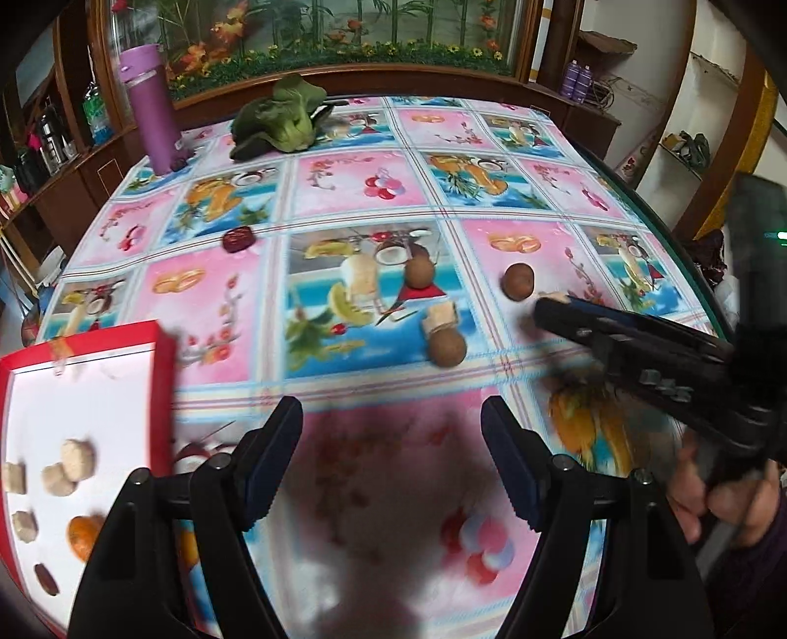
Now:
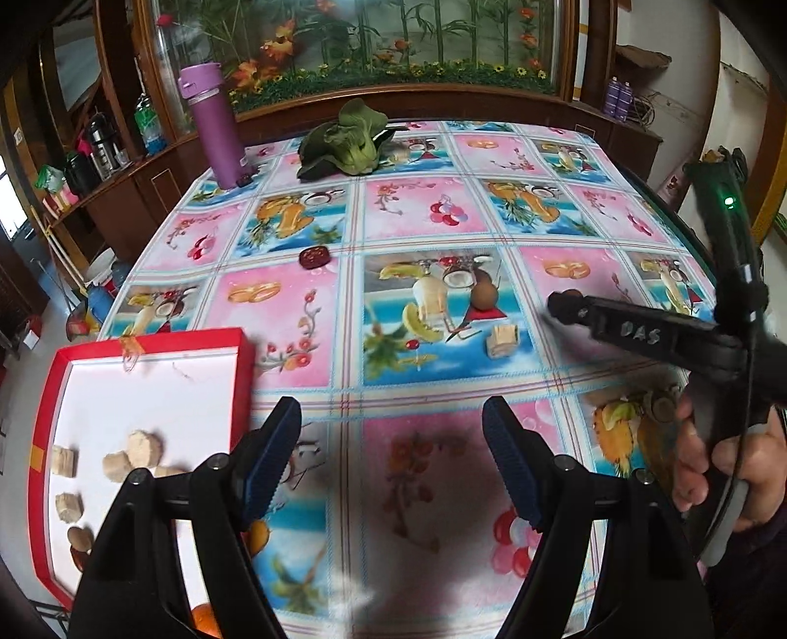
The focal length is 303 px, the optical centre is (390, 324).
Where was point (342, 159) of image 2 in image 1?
[276, 136]
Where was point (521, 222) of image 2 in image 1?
[464, 195]
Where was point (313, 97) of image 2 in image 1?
[260, 79]
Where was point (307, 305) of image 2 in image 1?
[229, 291]
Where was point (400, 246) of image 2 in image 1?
[330, 222]
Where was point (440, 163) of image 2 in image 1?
[381, 137]
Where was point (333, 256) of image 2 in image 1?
[257, 237]
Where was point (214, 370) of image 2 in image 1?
[136, 368]
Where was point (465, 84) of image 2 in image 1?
[417, 64]
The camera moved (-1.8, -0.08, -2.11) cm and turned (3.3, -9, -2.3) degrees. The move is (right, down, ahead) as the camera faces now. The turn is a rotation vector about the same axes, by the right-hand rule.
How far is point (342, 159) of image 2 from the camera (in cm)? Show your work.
Same point in image 1: (276, 136)
Lens distortion: too large to triangulate
Depth ≈ 34.7 cm
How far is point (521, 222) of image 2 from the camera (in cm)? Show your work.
Same point in image 1: (464, 195)
Lens distortion: too large to triangulate
Depth ≈ 28.6 cm
